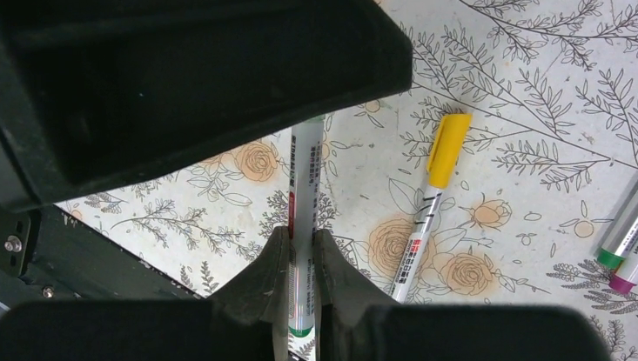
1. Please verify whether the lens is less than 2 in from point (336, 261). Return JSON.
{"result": false}
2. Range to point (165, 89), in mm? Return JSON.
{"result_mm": 70}
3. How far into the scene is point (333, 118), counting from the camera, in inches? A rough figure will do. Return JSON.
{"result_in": 9}
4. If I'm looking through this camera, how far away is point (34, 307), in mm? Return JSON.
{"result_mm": 33}
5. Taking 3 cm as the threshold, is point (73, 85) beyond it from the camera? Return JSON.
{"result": true}
